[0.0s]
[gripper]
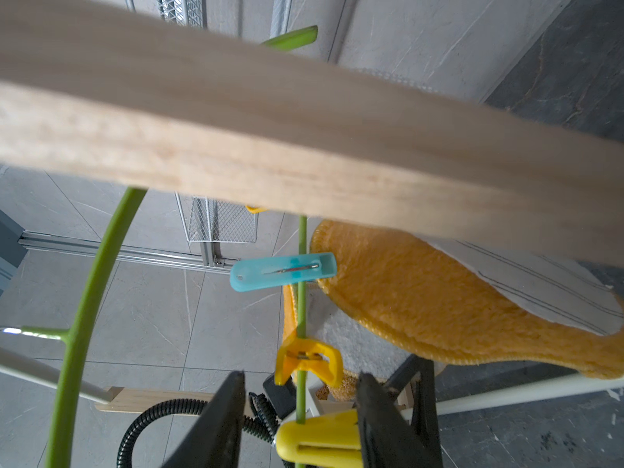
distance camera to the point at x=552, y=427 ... 24.8 cm
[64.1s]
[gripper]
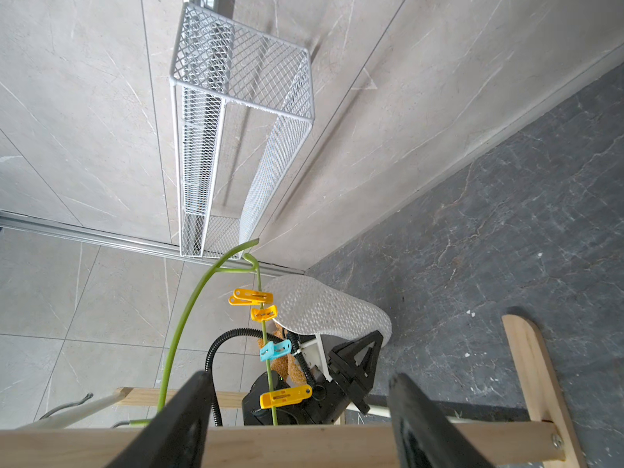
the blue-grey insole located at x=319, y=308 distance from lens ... 39.2 cm
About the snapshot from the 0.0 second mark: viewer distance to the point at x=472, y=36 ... 33.6 cm
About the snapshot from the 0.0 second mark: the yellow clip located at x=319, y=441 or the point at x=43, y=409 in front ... the yellow clip located at x=319, y=441
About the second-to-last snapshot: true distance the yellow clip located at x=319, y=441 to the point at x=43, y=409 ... 83.4 cm
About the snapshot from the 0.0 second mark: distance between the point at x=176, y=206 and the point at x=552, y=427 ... 70.0 cm
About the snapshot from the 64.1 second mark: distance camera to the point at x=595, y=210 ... 27.7 cm
